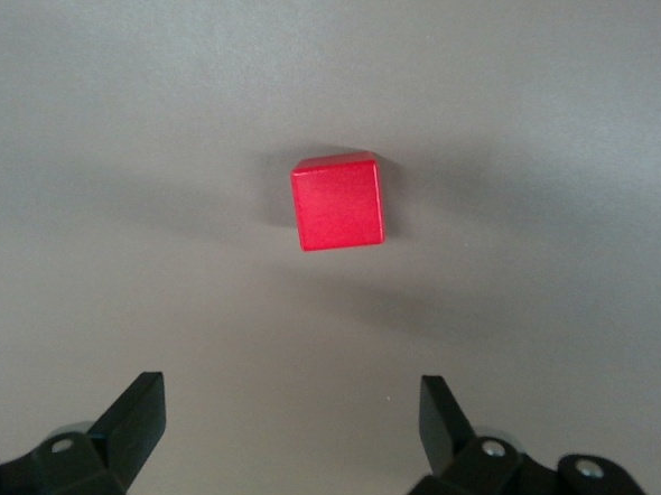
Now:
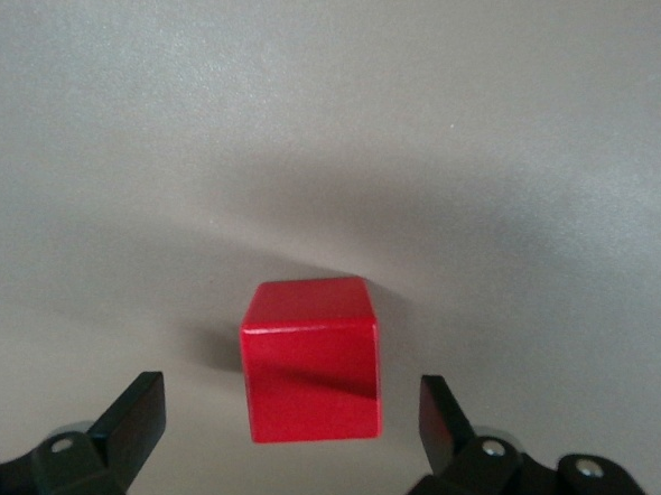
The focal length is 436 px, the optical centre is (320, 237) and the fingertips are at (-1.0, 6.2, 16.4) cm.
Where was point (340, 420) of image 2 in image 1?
[356, 230]
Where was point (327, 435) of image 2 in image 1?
[349, 242]
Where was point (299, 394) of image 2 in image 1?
[329, 213]
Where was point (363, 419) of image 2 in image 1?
[371, 229]
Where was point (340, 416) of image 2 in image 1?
[355, 227]
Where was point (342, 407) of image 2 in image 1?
[357, 221]
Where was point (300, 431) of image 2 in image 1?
[331, 240]
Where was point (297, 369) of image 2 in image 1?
[328, 196]
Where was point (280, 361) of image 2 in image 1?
[317, 190]
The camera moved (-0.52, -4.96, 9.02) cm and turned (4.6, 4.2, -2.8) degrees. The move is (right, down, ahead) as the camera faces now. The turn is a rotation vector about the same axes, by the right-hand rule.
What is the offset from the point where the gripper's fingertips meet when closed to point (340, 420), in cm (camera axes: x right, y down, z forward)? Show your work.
Same point in image 1: (356, 230)
Lens distortion: small
Without the rotation = (356, 230) rotated by (-4.6, -4.2, 2.8) degrees = (323, 266)
Shift in y = 266 - 420 = -154 px
Pixels from centre = 266 - 237 = 29 px
Depth = (focal length · move down - pixels from centre · move ahead) / shift = (436 · (-4.96) - 29 · 9.02) / (-154) = (-2162.56 - 261.58) / (-154) = -2424.14 / (-154) = 15.7 cm
Right of the camera = (x - centre x) · depth / focal length = (340 - 320) · 15.7 / 436 = 0.7 cm
Down from the camera = (y - centre y) · depth / focal length = (420 - 237) · 15.7 / 436 = 6.6 cm
From the fingertips = (right, down, depth) - fingertips = (0.7, 6.6, 15.7) - (-1.0, 6.2, 16.4) = (1.7, 0.4, -0.7) cm
Between the fingers? yes
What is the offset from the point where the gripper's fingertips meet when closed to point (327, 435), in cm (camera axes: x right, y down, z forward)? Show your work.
Same point in image 1: (349, 242)
Lens distortion: small
Without the rotation = (349, 242) rotated by (-4.6, -4.2, 2.8) degrees = (316, 278)
Shift in y = 278 - 435 = -157 px
Pixels from centre = 278 - 237 = 41 px
Depth = (focal length · move down - pixels from centre · move ahead) / shift = (436 · (-4.96) - 41 · 9.02) / (-157) = (-2162.56 - 369.82) / (-157) = -2532.38 / (-157) = 16.1 cm
Right of the camera = (x - centre x) · depth / focal length = (327 - 320) · 16.1 / 436 = 0.3 cm
Down from the camera = (y - centre y) · depth / focal length = (435 - 237) · 16.1 / 436 = 7.3 cm
From the fingertips = (right, down, depth) - fingertips = (0.3, 7.3, 16.1) - (-1.0, 6.2, 16.4) = (1.3, 1.1, -0.3) cm
Between the fingers? maybe
